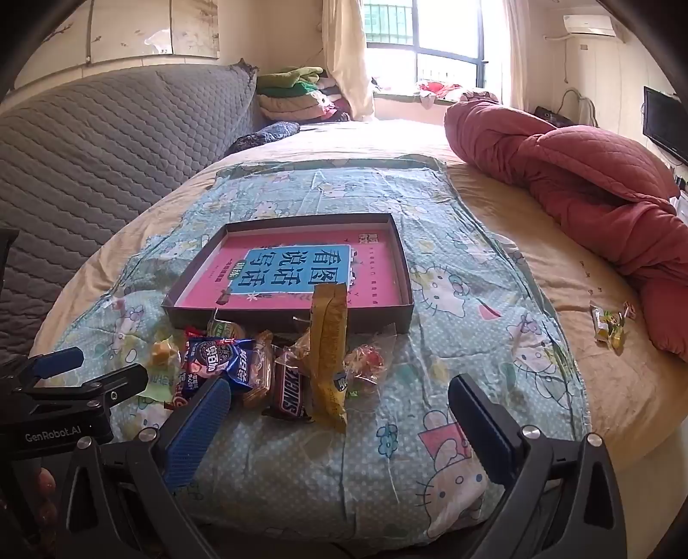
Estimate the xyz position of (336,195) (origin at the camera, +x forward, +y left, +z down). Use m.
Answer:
(0.562, 0.011, -0.239)

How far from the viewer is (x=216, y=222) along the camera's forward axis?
52.1 cm

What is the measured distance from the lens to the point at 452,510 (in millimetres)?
144

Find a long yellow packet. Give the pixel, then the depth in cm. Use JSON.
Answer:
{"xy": [329, 353], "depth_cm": 19.3}

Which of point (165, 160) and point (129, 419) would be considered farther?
point (165, 160)

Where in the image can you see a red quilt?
[581,172]

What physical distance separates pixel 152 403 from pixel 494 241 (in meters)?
0.545

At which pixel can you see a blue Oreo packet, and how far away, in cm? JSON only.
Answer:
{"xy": [219, 363], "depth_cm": 20.6}

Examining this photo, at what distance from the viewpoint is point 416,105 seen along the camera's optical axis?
85.94 inches

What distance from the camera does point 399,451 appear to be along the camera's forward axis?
0.181 m

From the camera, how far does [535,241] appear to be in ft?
1.359

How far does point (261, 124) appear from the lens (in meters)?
1.497

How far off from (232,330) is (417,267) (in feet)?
0.830

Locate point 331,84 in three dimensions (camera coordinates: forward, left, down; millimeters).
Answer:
(1813, 87, -1981)

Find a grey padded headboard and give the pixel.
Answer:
(86, 164)

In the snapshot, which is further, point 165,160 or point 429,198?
point 165,160

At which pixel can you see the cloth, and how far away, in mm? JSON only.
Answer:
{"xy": [452, 336], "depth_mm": 262}

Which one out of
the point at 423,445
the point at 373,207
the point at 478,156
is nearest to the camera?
the point at 423,445

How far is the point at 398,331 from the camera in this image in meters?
0.274

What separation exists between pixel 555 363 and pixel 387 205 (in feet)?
1.403

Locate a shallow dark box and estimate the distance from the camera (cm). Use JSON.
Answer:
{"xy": [297, 320], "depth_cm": 25.8}

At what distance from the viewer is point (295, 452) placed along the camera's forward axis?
0.185 metres

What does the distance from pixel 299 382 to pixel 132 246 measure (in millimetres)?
549
